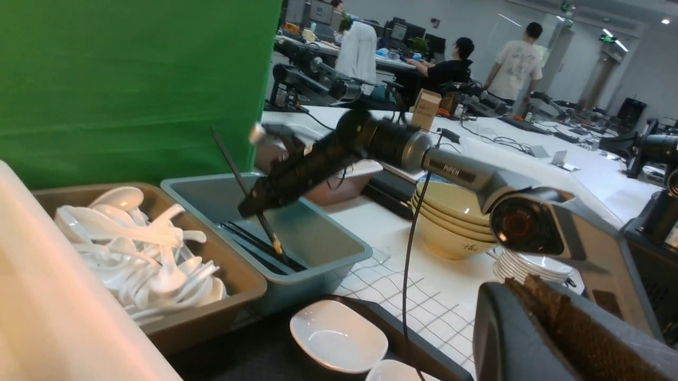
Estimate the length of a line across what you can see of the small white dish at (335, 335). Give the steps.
Physical span ≈ 12.8 cm
Edge pixels: (299, 311), (375, 364)
Span in the image = sqrt((375 - 299)^2 + (364 - 311)^2) = 93 px
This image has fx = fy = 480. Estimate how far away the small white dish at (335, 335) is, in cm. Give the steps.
Distance = focal length * physical span / span in the image = 480 * 12.8 / 93 = 66.1 cm
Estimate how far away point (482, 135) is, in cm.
266.6
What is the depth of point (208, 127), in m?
0.81
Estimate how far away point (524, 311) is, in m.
0.10
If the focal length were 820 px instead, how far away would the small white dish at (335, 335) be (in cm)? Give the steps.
Distance = focal length * physical span / span in the image = 820 * 12.8 / 93 = 112.9 cm
